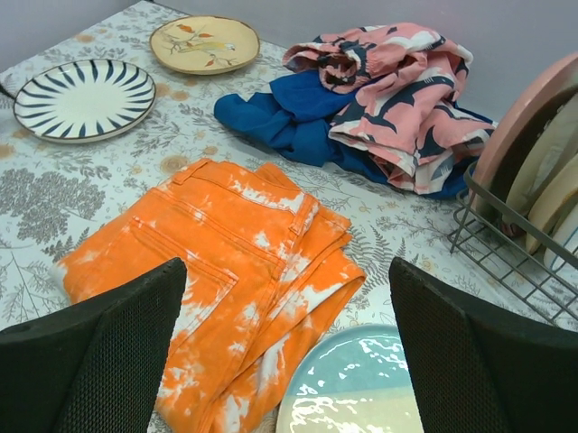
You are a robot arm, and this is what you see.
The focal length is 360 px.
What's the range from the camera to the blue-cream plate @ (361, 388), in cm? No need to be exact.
34
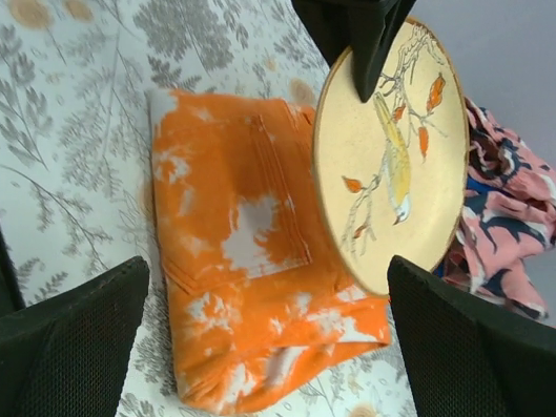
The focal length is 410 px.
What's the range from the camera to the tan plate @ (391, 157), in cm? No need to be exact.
32
